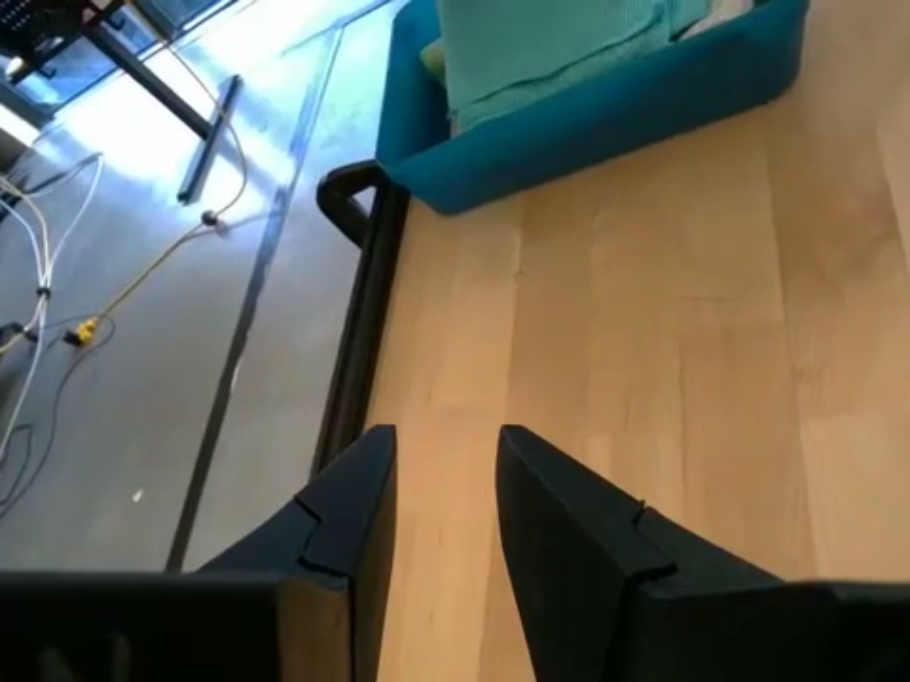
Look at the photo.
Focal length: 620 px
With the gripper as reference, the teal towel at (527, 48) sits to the right.
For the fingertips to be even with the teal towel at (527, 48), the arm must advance 13.7 in.
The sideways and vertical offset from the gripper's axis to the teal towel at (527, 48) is 3.0 in right and 4.0 in up.
